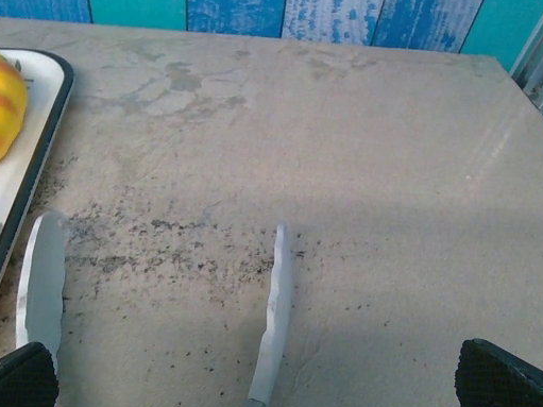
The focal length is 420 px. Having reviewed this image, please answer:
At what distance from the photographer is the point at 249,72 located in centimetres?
36.4

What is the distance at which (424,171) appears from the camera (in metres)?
0.296

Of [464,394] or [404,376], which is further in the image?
[404,376]

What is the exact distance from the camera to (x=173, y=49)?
38.1 cm

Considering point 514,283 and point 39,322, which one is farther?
point 514,283

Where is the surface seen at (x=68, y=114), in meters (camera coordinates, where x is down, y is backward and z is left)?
(-0.064, -0.295, 0.147)

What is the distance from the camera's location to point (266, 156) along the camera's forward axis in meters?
0.286

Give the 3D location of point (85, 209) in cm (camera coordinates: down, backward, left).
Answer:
(0.4, -23.3, 10.7)

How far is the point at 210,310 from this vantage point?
7.82 inches

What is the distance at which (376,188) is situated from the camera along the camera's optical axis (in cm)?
27.7

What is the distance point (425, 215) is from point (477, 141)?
0.105 m

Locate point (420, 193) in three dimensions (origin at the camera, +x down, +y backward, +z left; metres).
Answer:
(-0.006, -0.278, -0.097)

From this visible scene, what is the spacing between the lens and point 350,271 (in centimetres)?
22.6

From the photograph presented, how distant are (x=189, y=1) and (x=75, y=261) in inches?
11.85

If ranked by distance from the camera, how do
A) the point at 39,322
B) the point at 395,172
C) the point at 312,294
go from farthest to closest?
the point at 395,172 → the point at 312,294 → the point at 39,322

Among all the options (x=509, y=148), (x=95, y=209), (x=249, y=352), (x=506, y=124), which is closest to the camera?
(x=249, y=352)

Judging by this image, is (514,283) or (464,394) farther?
(514,283)

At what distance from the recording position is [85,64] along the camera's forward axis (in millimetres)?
346

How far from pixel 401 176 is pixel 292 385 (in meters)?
0.166

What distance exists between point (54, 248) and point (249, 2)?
0.317 meters

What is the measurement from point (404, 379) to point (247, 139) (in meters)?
0.183

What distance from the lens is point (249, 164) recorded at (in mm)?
279

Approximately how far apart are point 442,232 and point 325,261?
3.14 inches
